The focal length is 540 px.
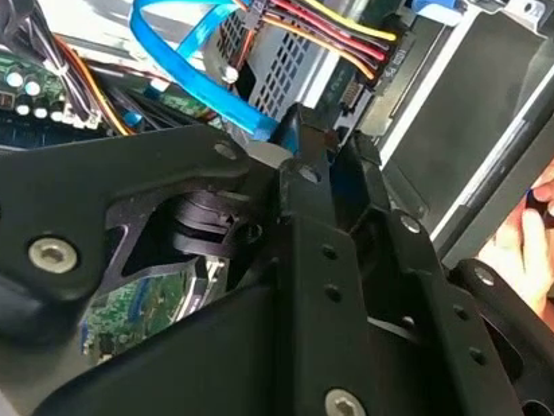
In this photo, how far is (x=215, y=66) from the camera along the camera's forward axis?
277mm

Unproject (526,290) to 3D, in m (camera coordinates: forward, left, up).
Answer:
(0.520, -0.244, -0.080)

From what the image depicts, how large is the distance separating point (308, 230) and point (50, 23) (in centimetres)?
26.1

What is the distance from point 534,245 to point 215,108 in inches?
16.05

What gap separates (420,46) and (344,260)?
12.4 cm

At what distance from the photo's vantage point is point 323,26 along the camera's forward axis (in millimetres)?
173

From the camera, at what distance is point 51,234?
7.2cm

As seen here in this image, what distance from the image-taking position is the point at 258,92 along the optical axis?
0.242m

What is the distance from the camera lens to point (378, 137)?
0.213 m

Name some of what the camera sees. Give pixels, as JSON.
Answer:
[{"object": "blue cable", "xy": [186, 41]}]

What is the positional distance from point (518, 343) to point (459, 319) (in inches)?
0.87

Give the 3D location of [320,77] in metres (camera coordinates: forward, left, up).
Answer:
(0.194, -0.016, 0.048)

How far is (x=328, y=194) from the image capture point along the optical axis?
119 millimetres

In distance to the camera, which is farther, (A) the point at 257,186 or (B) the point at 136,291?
(B) the point at 136,291

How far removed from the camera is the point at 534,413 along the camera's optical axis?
0.098 metres

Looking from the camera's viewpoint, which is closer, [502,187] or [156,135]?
[156,135]

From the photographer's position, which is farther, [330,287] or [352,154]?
[352,154]

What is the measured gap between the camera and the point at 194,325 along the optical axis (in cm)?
7.5
